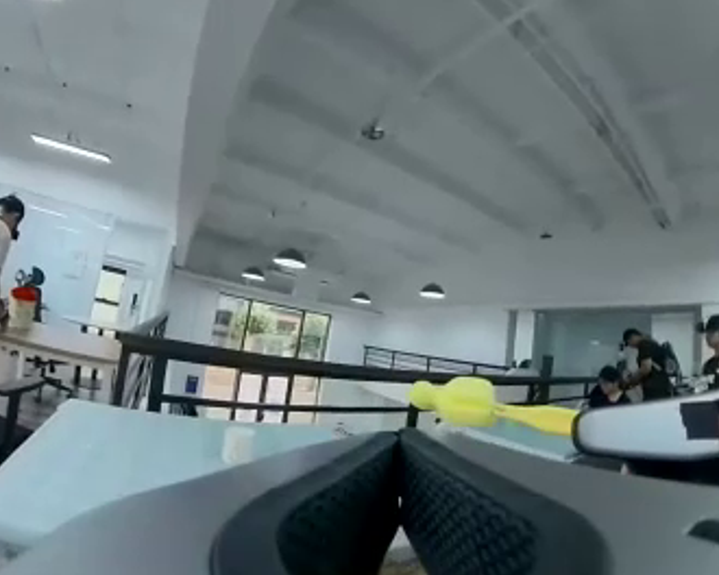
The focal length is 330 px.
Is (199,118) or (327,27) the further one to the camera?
(327,27)

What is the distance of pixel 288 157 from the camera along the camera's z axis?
15.382ft

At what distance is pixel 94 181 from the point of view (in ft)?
14.594

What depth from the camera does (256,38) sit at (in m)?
1.136

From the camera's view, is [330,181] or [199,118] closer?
[199,118]

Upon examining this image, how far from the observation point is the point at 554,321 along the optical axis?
5957 millimetres

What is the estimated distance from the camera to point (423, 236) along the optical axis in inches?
267.24

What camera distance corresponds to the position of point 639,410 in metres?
0.124

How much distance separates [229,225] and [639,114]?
23.698 ft

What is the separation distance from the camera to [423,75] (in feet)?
9.054

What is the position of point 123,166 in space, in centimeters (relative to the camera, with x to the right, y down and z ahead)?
(-392.7, -193.7, 465.7)

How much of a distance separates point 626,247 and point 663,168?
6.433 ft

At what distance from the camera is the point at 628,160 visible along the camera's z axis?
277.1 cm

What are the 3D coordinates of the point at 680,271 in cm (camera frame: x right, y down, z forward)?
(497.1, -21.7, 371.7)

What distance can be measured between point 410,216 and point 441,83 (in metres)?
3.231

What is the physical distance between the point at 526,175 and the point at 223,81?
161.18 inches

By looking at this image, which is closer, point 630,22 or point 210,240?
point 630,22
